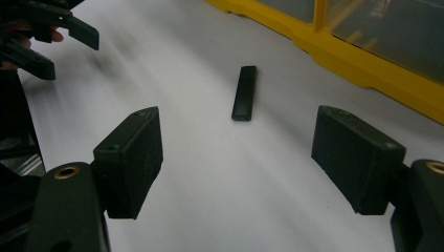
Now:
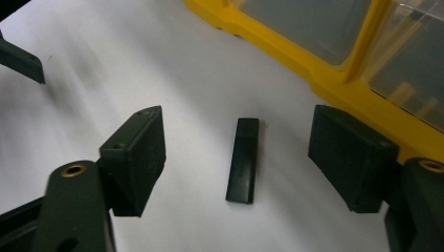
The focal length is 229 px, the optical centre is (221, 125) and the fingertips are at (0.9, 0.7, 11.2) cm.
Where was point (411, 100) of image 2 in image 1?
[359, 39]
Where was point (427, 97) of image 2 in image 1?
[371, 37]
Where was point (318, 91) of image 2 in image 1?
[298, 42]
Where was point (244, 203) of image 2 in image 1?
[244, 118]
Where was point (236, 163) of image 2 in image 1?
[238, 94]
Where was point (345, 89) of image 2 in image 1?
[315, 36]
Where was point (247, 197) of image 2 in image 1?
[247, 113]
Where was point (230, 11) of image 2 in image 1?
out of view
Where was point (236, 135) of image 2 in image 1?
[239, 79]
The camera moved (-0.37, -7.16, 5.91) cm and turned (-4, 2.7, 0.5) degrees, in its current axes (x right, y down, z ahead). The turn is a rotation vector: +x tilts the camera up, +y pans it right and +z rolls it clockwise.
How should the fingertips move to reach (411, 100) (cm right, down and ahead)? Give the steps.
Match in image 1: (359, 39)
Lens distortion: small
With the camera's turn undone = (359, 39) rotated by (4, -2.7, -0.5) degrees = (348, 22)
Shift in y = 22 − 100 = -78 px
Pixels from centre = 22 − 125 = -103 px
Depth = (focal length × move down − pixels from centre × move ahead) / shift = (229 × (-7.16) − (-103) × 5.91) / (-78) = (-1639.64 − (-608.73)) / (-78) = -1030.91 / (-78) = 13.2 cm
Right of the camera ≈ 11.1 cm
Down from the camera ≈ -1.5 cm
From the fingertips = (right, down, depth) − fingertips = (11.1, -1.5, 13.2) − (0.9, 0.7, 11.2) = (10.2, -2.2, 2.0) cm
Would the fingertips close on that exact spot? no
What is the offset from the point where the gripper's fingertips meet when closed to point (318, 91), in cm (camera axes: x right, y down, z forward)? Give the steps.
Match in image 1: (298, 42)
Lens distortion: small
With the camera's turn undone = (298, 42) rotated by (4, -2.7, -0.5) degrees = (287, 24)
Shift in y = 24 − 91 = -67 px
Pixels from centre = 24 − 125 = -101 px
Depth = (focal length × move down − pixels from centre × move ahead) / shift = (229 × (-7.16) − (-101) × 5.91) / (-67) = (-1639.64 − (-596.91)) / (-67) = -1042.73 / (-67) = 15.6 cm
Right of the camera = (x − centre x) × depth / focal length = (318 − 221) × 15.6 / 229 = 6.6 cm
Down from the camera = (y − centre y) × depth / focal length = (91 − 125) × 15.6 / 229 = -2.3 cm
From the fingertips = (right, down, depth) − fingertips = (6.6, -2.3, 15.6) − (0.9, 0.7, 11.2) = (5.7, -3.0, 4.4) cm
Would the fingertips close on that exact spot? no
